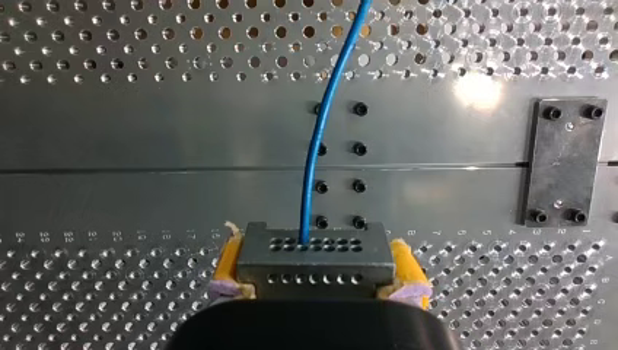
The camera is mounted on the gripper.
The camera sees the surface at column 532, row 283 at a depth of 0.37 meters.
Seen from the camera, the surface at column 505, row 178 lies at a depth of 0.34 meters.
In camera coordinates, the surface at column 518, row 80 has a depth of 0.32 meters.
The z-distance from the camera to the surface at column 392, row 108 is 0.33 meters.
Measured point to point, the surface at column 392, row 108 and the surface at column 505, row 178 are 0.10 meters apart.
